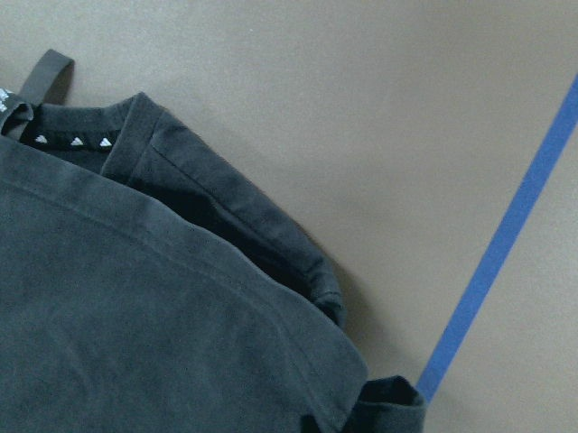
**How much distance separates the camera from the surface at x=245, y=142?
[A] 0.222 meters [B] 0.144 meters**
[A]

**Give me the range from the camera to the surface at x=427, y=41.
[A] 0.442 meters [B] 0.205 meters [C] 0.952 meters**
[B]

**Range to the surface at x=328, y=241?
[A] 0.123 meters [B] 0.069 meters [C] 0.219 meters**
[C]

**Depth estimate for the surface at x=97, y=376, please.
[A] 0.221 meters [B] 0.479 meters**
[A]

